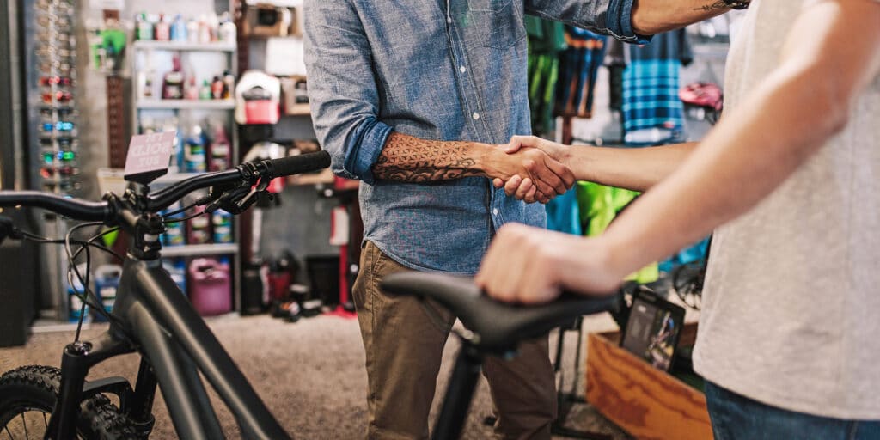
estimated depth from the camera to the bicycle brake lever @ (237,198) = 187 centimeters
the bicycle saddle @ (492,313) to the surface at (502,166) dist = 78 centimeters
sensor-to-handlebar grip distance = 193 centimeters
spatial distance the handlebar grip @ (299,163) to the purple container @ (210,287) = 320 centimeters
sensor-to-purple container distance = 499 centimeters
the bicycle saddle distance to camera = 119 centimeters
